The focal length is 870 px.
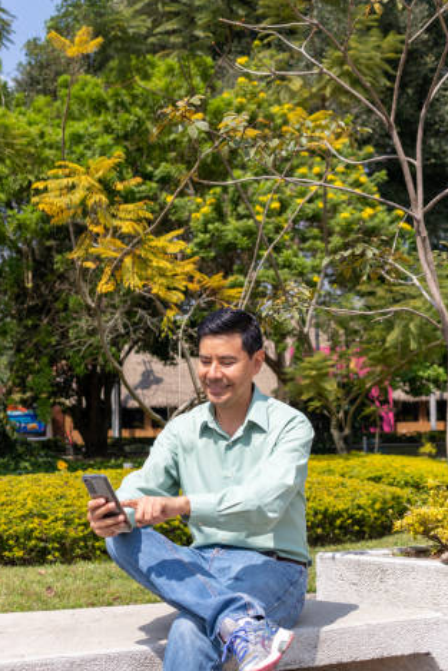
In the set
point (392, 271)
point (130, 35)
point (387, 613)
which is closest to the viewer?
point (387, 613)

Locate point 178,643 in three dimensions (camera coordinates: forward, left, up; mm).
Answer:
(2679, 142, -955)

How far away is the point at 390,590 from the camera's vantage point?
3.68 m

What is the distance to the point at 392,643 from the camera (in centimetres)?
320

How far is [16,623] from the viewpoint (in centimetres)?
328

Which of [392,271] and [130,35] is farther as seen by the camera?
[130,35]

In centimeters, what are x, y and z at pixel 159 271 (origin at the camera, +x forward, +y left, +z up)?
(946, 70, 70)

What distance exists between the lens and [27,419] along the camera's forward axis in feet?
141

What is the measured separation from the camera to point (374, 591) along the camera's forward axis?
12.3 feet

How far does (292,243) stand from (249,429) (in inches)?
464

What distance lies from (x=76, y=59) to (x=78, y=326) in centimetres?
643

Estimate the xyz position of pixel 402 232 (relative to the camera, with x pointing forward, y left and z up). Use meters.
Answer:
(15.02, -3.11, 1.79)

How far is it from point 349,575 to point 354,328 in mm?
9563

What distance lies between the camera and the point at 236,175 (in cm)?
1550

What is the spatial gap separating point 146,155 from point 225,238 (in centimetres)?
285

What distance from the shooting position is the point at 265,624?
8.91 feet

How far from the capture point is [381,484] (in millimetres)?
10183

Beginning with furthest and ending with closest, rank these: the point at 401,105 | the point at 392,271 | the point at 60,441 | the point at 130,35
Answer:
the point at 60,441 → the point at 401,105 → the point at 130,35 → the point at 392,271

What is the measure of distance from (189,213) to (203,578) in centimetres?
1251

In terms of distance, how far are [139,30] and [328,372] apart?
5373 mm

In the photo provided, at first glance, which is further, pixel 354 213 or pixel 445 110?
pixel 445 110

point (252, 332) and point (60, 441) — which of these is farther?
point (60, 441)

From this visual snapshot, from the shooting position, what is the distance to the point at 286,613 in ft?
10.1
